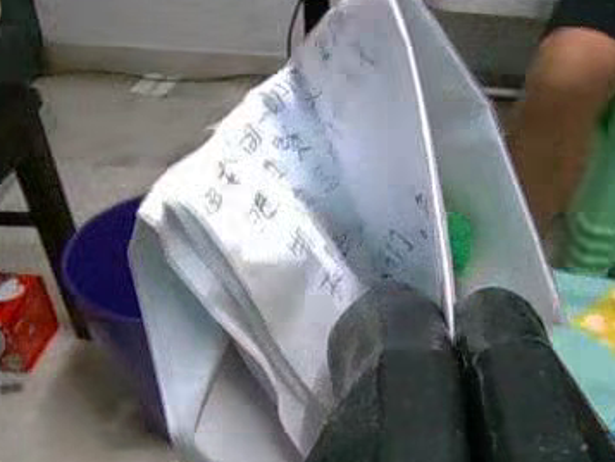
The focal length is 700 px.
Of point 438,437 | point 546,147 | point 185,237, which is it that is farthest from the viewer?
point 546,147

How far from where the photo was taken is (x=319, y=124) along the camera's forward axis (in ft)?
0.402

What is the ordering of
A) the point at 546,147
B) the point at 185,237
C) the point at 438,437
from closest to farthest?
the point at 438,437 → the point at 185,237 → the point at 546,147

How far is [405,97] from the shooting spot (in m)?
0.111

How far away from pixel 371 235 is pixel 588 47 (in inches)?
34.79

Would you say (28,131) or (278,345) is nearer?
(278,345)

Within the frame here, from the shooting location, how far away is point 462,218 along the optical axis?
0.128 meters

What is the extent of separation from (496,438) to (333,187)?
0.067m

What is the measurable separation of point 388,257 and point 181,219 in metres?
0.034

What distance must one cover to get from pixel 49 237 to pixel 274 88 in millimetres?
1032

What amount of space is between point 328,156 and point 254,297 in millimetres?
28

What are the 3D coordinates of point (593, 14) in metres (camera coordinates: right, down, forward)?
(0.374, -0.283, 0.901)

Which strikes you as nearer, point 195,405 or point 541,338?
point 541,338

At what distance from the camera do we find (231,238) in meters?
0.112

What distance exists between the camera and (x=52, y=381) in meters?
1.172

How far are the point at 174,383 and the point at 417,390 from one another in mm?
62

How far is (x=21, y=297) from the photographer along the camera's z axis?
1.162m

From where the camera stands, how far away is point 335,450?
6.3 cm

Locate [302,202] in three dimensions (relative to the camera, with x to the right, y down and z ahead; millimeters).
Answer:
(-1, -5, 121)

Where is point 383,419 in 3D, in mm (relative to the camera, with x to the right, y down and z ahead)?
(7, 17, 62)

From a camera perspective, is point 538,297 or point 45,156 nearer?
point 538,297

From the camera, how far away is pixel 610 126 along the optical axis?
1.111 metres

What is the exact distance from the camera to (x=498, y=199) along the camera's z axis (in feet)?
0.415
